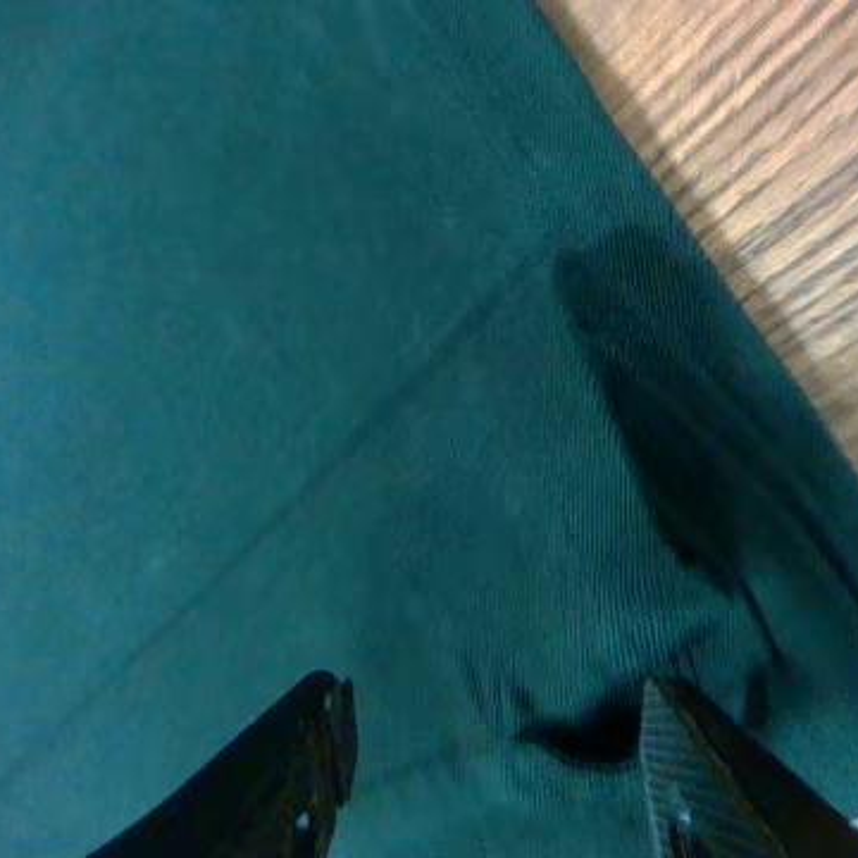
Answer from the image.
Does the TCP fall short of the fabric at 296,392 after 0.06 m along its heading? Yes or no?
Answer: yes
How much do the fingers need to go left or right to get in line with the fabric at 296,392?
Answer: Should be 4.5 cm to the left.
